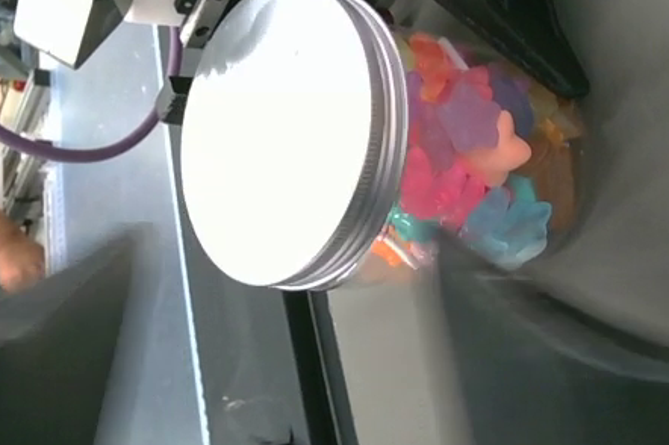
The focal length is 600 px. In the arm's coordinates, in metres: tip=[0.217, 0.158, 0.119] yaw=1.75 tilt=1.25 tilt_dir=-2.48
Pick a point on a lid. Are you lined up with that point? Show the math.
Lid: pixel (292, 141)
Spot straight below the gripper: (296, 238)
Offset right in the picture ≈ 0.000 m
Offset up in the picture ≈ 0.025 m
Picture right, in the arm's axes = (cos(yaw), sin(yaw)) = (cos(1.75), sin(1.75)) = (-0.178, 0.984)
Picture up, in the arm's axes = (-sin(yaw), cos(yaw)) = (-0.984, -0.178)
Move = offset right × picture right + offset up × picture up = 0.000 × (-0.178, 0.984) + 0.025 × (-0.984, -0.178) = (-0.025, -0.004) m
New position = tip + move = (0.217, 0.158) + (-0.025, -0.004) = (0.192, 0.154) m
Length of the move = √((-0.025)² + (-0.004)²) = 0.025 m
Lined up (within 0.02 m)? 0.025 ≥ 0.02, so no
